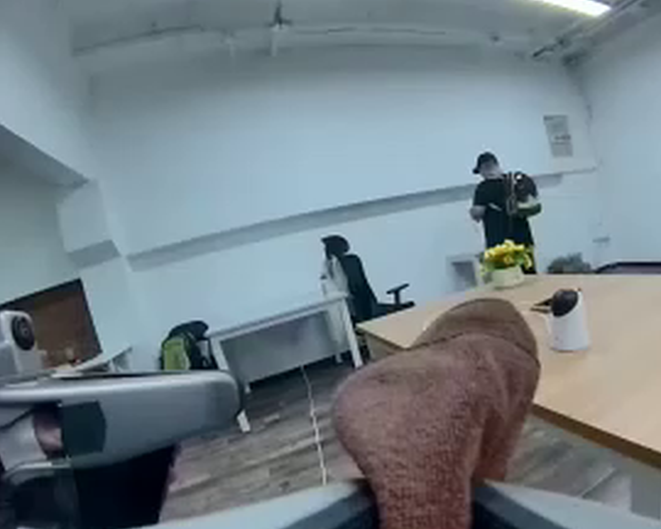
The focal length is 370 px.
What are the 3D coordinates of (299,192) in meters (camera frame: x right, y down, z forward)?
(-0.281, -0.642, 3.361)

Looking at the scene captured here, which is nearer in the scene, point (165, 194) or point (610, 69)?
point (165, 194)

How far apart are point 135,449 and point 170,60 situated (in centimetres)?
388.3

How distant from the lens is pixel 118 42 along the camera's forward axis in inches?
107.94

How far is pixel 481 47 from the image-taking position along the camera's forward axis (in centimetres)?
380.3

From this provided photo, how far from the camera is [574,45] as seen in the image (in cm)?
368.2

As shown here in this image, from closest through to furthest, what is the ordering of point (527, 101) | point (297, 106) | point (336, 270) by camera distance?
point (336, 270)
point (297, 106)
point (527, 101)

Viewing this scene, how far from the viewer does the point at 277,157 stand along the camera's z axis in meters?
3.337

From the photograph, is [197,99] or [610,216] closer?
[197,99]

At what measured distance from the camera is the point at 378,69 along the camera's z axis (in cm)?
355.0

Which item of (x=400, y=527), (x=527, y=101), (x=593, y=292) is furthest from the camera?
(x=527, y=101)

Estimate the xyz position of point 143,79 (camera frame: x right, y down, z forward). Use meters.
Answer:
(-1.716, -1.625, 3.147)

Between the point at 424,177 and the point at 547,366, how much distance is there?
3.272 meters

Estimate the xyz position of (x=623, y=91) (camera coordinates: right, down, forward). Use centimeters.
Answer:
(345.5, -227.1, 344.8)

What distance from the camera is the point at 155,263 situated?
313.4 centimetres

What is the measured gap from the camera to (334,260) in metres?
2.982

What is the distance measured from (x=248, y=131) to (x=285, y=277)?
133.9cm

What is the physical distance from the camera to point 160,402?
14.2cm

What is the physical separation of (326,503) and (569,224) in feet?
15.886

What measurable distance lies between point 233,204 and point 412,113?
195.0 cm

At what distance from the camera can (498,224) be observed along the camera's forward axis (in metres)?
3.007

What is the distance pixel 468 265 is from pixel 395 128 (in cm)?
159.7

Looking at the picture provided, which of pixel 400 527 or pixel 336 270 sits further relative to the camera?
pixel 336 270
